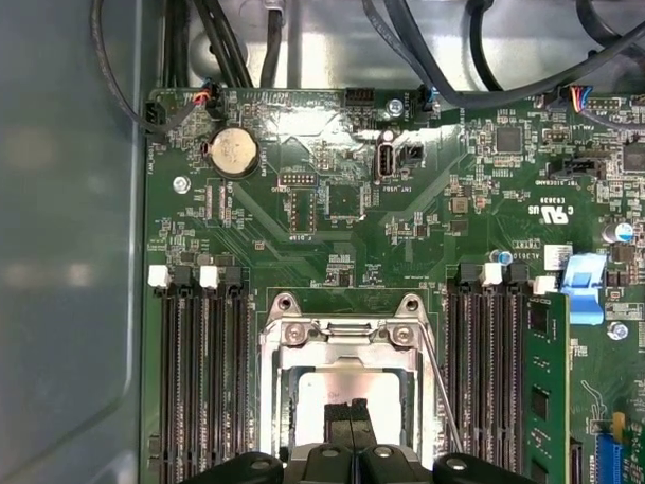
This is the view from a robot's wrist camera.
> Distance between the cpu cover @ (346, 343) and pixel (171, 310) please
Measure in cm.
roughly 7.7 cm
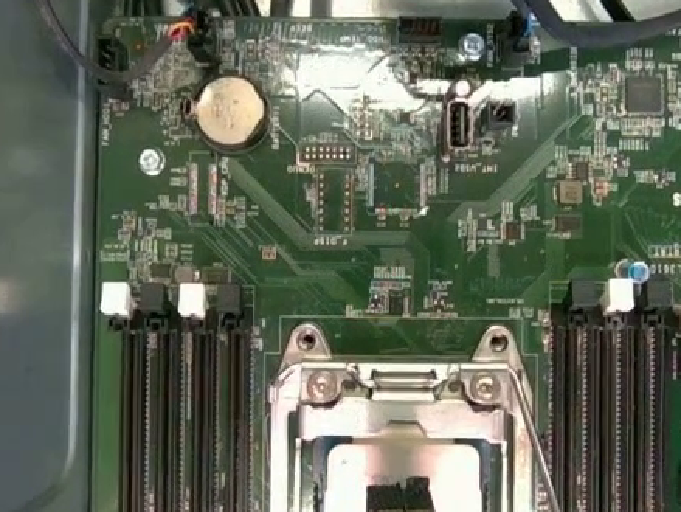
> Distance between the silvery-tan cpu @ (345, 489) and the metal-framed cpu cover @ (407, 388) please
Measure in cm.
roughly 3.2 cm
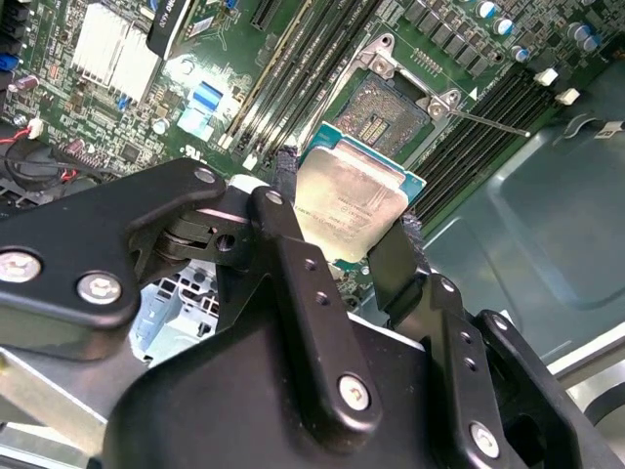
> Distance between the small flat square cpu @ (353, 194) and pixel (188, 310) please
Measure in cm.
roughly 16.9 cm
